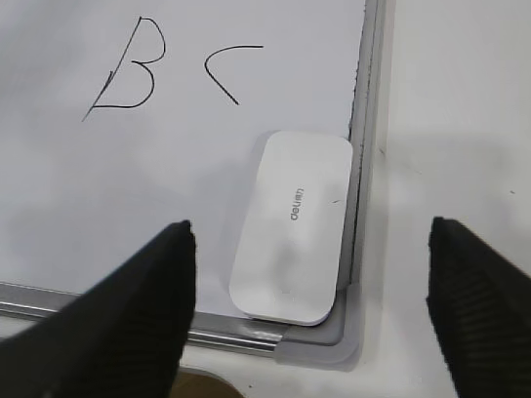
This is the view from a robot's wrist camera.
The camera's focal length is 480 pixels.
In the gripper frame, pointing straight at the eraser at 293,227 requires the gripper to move down.
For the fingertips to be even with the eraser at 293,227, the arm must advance 15.0 cm.
